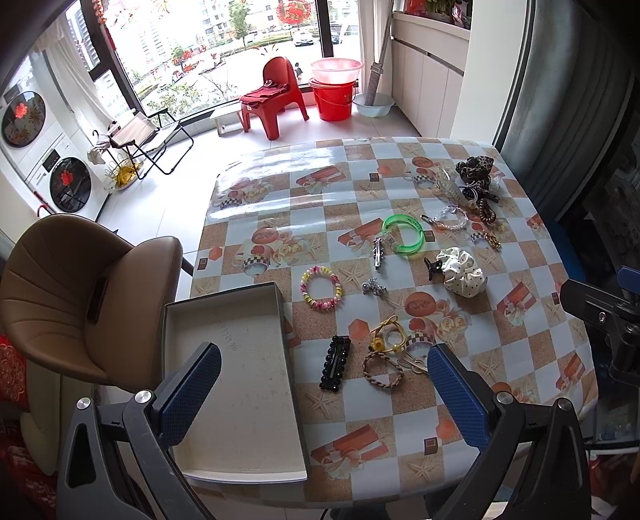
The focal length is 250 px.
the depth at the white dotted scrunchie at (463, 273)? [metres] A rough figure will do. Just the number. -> 0.34
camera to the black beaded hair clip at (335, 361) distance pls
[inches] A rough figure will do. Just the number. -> 13
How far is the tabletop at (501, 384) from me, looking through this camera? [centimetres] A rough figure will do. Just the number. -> 28
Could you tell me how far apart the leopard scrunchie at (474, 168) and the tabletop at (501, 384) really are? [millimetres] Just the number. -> 444
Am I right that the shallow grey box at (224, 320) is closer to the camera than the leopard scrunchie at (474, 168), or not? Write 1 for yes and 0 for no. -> 1
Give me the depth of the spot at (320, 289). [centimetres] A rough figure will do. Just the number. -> 39
